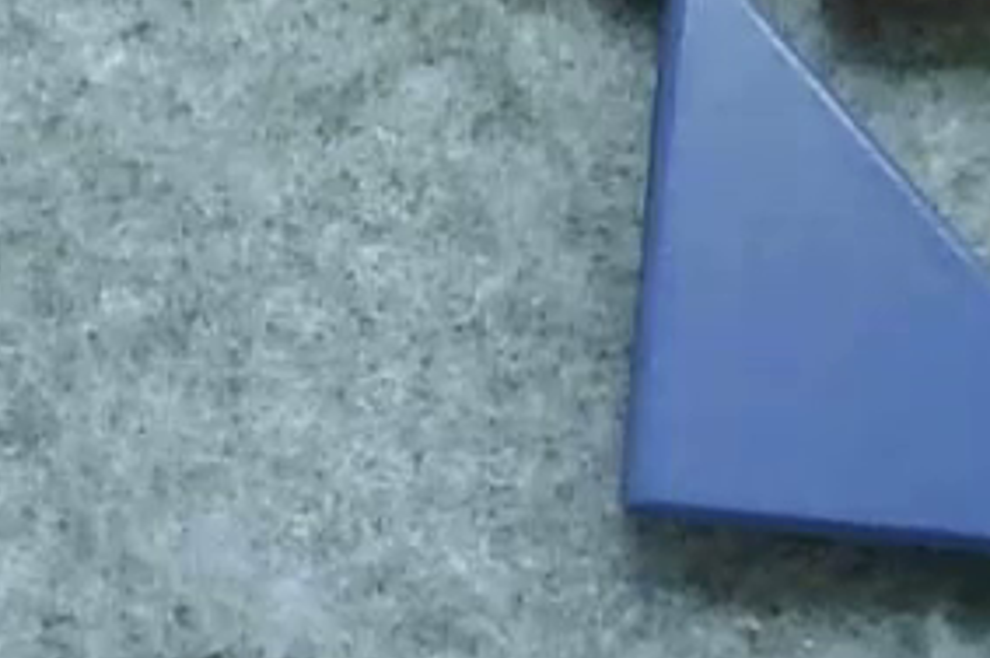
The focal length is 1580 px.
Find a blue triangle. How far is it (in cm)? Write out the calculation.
Location: (844, 383)
Edges: (657, 513), (962, 245)
Size in the image = √((962 - 657)² + (513 - 245)²) = 406 px
True size ≈ 3.1 cm
Depth = focal length × true size / size in the image = 1580 × 3.1 / 406 = 12.1 cm
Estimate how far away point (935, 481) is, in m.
0.121
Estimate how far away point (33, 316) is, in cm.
13.6
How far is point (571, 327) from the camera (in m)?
0.134
